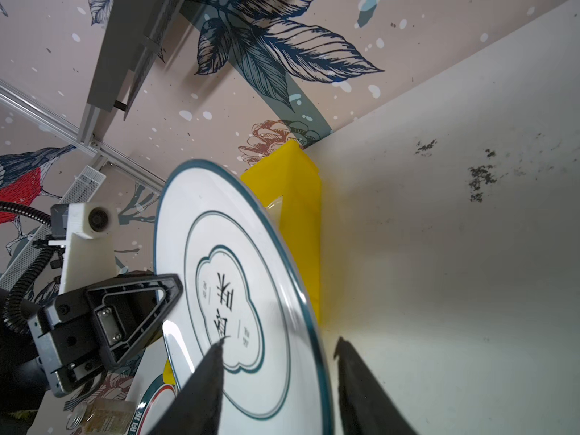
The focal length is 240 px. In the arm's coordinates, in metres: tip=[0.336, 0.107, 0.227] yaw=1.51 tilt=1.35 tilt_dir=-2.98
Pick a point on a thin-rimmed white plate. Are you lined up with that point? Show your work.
Thin-rimmed white plate: pixel (218, 240)
Spot straight below the gripper: (293, 359)
Error right in the picture: about -0.029 m
Error up in the picture: about 0.057 m
Picture right, in the arm's axes = (cos(yaw), sin(yaw)) = (cos(1.51), sin(1.51)) = (0.061, 0.998)
Picture up, in the arm's axes = (-sin(yaw), cos(yaw)) = (-0.998, 0.061)
Move = error right * picture right + error up * picture up = -0.029 * (0.061, 0.998) + 0.057 * (-0.998, 0.061) = (-0.059, -0.025) m
Target = tip + move = (0.336, 0.107) + (-0.059, -0.025) = (0.277, 0.082) m
Distance to move = sqrt((-0.059)^2 + (-0.025)^2) = 0.064 m
Lined up (within 0.02 m)? 0.064 >= 0.02, so no
